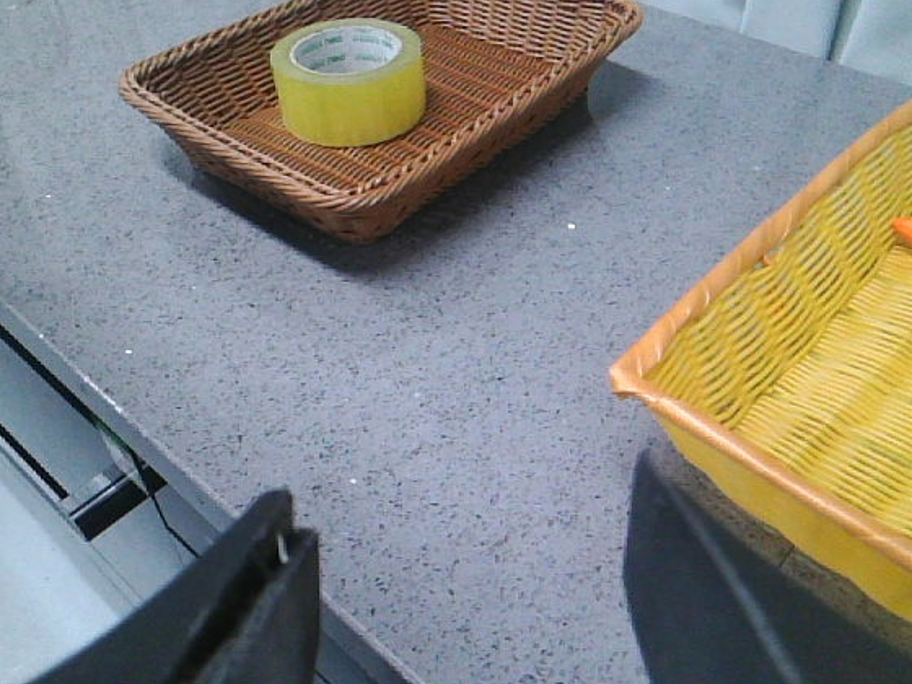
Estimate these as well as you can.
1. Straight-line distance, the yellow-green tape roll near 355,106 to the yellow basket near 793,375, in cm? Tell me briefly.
Around 33.4 cm.
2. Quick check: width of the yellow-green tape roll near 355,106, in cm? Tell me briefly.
Close to 10.5 cm.
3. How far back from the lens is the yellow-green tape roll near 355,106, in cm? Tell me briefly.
I'd say 56.1 cm.
